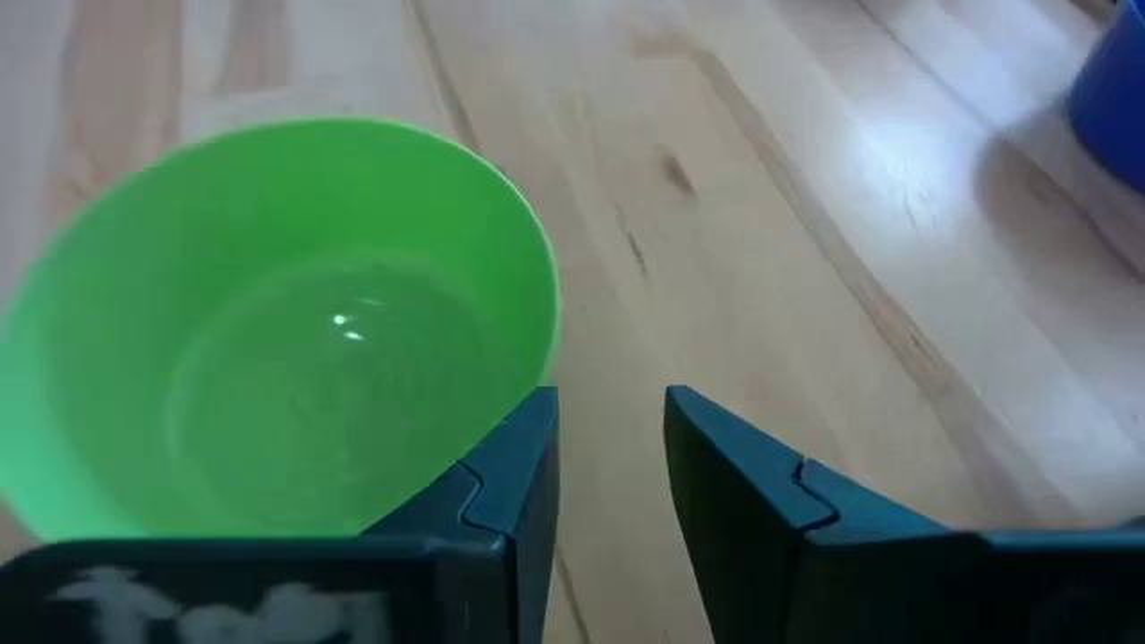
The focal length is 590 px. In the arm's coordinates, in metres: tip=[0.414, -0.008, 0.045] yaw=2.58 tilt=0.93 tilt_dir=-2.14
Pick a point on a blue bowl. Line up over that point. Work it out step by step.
Blue bowl: at (1106, 101)
Spot straight below the gripper: (606, 500)
Gap right in the image ≈ 0.202 m
Gap up in the image ≈ 0.153 m
Image right, in the arm's axes = (cos(yaw), sin(yaw)) = (cos(2.58), sin(2.58)) = (-0.846, 0.533)
Image up, in the arm's axes = (-sin(yaw), cos(yaw)) = (-0.533, -0.846)
Move = gap right * image right + gap up * image up = 0.202 * (-0.846, 0.533) + 0.153 * (-0.533, -0.846) = (-0.252, -0.022) m
New position = tip + move = (0.414, -0.008) + (-0.252, -0.022) = (0.162, -0.030) m
Length of the move = sqrt((-0.252)^2 + (-0.022)^2) = 0.253 m
Lined up to begin with (within 0.02 m)? 0.253 >= 0.02, so no
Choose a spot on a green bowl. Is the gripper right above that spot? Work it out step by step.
Green bowl: at (283, 324)
Spot straight below the gripper: (606, 500)
Gap right in the image ≈ -0.096 m
Gap up in the image ≈ 0.049 m
Image right, in the arm's axes = (cos(yaw), sin(yaw)) = (cos(2.58), sin(2.58)) = (-0.846, 0.533)
Image up, in the arm's axes = (-sin(yaw), cos(yaw)) = (-0.533, -0.846)
Move = gap right * image right + gap up * image up = -0.096 * (-0.846, 0.533) + 0.049 * (-0.533, -0.846) = (0.055, -0.093) m
New position = tip + move = (0.414, -0.008) + (0.055, -0.093) = (0.469, -0.101) m
Length of the move = sqrt(0.055^2 + (-0.093)^2) = 0.108 m
Lined up (within 0.02 m)? 0.108 >= 0.02, so no
